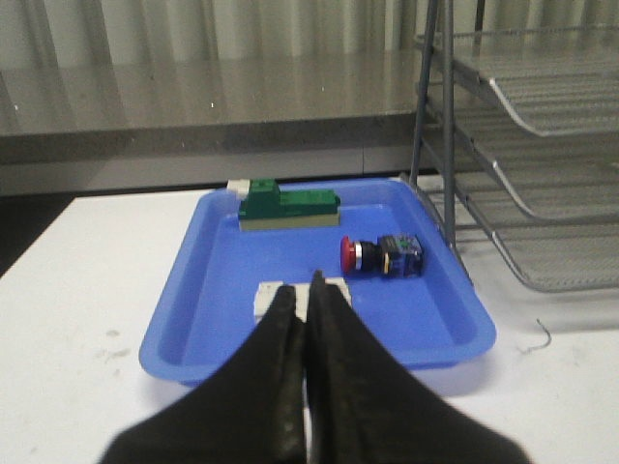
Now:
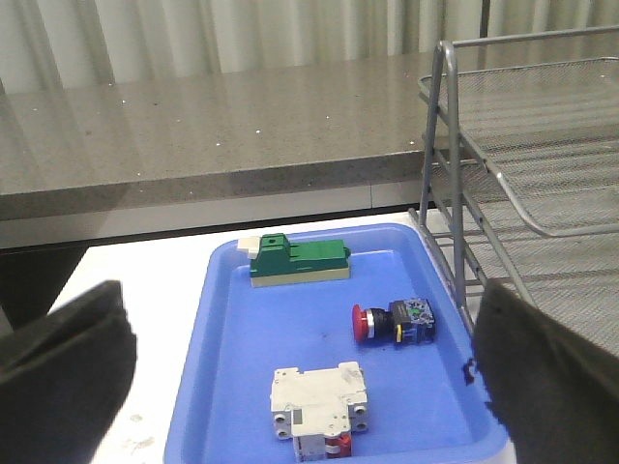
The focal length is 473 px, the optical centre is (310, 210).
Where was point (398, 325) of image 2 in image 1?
[386, 254]
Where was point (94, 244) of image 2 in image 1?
[83, 194]
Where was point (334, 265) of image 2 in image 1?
[323, 211]
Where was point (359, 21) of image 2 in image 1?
[357, 15]
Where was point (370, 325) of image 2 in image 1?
[358, 256]
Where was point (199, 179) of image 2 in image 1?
[192, 131]
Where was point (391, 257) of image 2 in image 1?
[381, 210]
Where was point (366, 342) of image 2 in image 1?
[353, 274]
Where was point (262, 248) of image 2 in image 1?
[252, 189]
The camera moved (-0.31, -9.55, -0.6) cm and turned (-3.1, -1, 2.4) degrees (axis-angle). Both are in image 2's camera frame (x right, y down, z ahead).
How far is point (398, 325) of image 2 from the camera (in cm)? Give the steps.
Same point in image 1: (386, 254)
Lens distortion: small
Without the rotation = (386, 254) rotated by (3.1, 1, -2.4) degrees = (395, 225)
Shift in y = 225 − 325 = -100 px
Pixels from centre = 225 − 210 = 15 px
Depth = (focal length × move down − pixels from centre × move ahead) / shift = (473 × (-9.55) − 15 × (-0.6)) / (-100) = (-4517.15 − (-9)) / (-100) = -4508.15 / (-100) = 45.1 cm
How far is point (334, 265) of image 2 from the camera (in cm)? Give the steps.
Same point in image 1: (323, 211)
Lens distortion: small
Without the rotation = (323, 211) rotated by (3.1, 1, -2.4) degrees = (331, 185)
Shift in y = 185 − 265 = -80 px
Pixels from centre = 185 − 210 = -25 px
Depth = (focal length × move down − pixels from centre × move ahead) / shift = (473 × (-9.55) − (-25) × (-0.6)) / (-80) = (-4517.15 − 15) / (-80) = -4532.15 / (-80) = 56.7 cm
